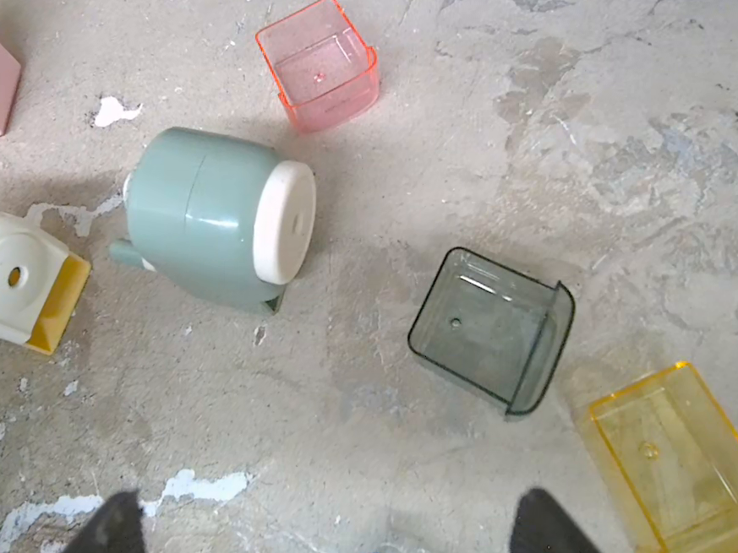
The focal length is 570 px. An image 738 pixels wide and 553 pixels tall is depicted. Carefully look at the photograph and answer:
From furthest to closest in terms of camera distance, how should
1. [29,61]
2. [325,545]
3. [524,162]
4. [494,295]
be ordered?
[29,61] > [524,162] > [494,295] > [325,545]

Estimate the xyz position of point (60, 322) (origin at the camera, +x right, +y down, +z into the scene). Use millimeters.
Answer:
(-164, 22, 294)

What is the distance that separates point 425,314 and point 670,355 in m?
0.11

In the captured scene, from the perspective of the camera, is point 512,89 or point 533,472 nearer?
point 533,472

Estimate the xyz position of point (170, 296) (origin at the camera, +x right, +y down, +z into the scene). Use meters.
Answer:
(-0.106, 0.009, 0.297)

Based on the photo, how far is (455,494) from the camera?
0.849 feet

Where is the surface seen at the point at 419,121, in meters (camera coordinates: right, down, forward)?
(0.027, -0.082, 0.312)

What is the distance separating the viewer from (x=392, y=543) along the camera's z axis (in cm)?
25.5

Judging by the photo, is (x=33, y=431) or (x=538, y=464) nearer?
(x=538, y=464)

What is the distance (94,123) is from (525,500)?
13.04 inches

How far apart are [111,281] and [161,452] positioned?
0.09 metres

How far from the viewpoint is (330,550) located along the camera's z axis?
25.6cm

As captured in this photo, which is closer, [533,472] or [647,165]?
[533,472]

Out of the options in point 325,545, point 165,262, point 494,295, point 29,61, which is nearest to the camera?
point 165,262

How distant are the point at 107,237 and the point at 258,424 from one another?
0.13m

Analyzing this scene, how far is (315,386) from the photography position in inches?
10.87

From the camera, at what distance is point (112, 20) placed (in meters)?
0.36

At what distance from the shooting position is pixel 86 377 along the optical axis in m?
0.29

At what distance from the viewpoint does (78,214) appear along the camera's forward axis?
31.7cm

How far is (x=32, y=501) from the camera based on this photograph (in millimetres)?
273

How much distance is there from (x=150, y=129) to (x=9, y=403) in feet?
0.52

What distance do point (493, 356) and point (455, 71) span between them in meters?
0.15

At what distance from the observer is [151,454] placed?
0.899 feet
